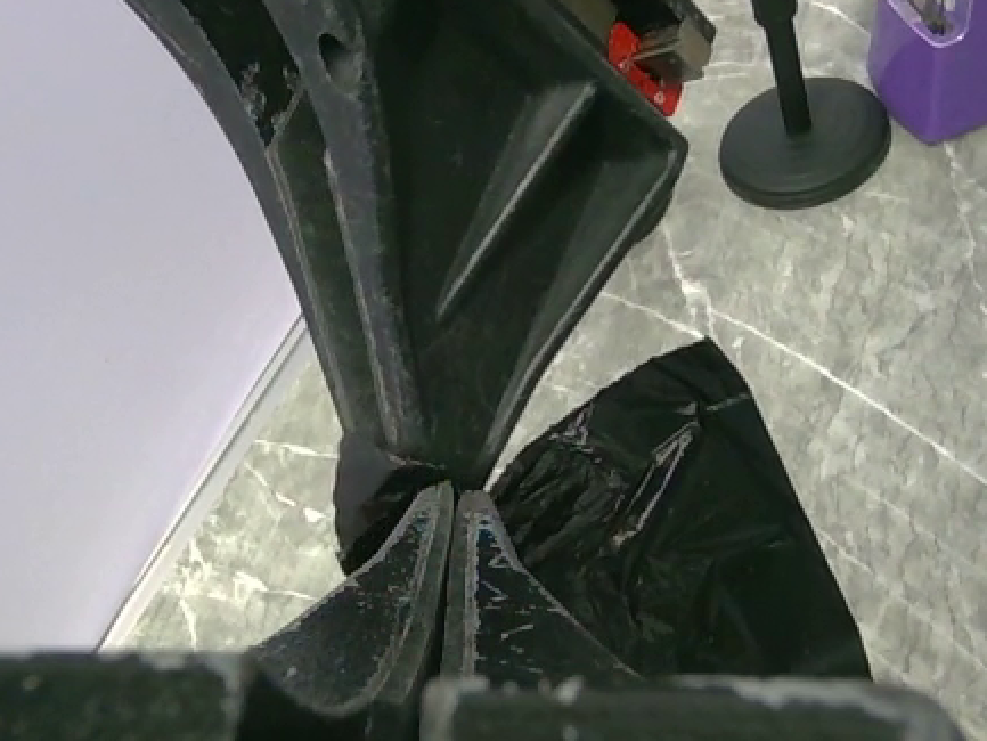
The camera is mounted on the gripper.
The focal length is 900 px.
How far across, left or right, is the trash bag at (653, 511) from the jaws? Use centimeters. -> right 3.6 cm
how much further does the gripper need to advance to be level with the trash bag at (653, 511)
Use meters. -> 0.012 m
